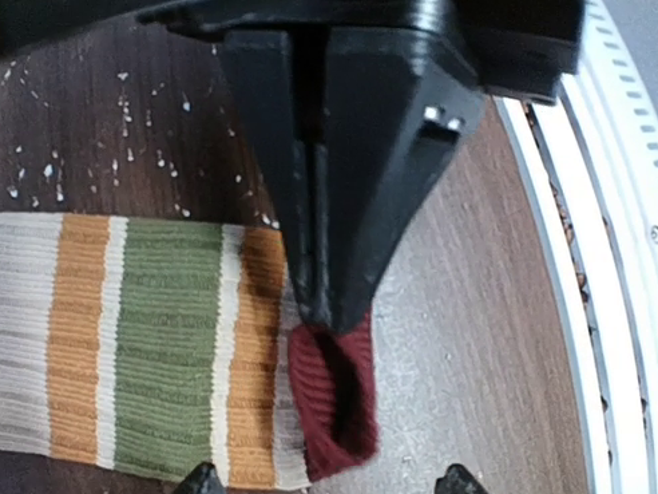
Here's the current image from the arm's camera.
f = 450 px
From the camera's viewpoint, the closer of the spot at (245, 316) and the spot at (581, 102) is the spot at (245, 316).
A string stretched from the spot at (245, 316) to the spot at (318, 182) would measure 57 mm.
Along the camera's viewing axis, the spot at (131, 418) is 126 mm out.
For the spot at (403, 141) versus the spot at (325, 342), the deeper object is the spot at (325, 342).
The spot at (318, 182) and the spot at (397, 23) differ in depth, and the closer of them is the spot at (397, 23).
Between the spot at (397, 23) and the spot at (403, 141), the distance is 23 mm.
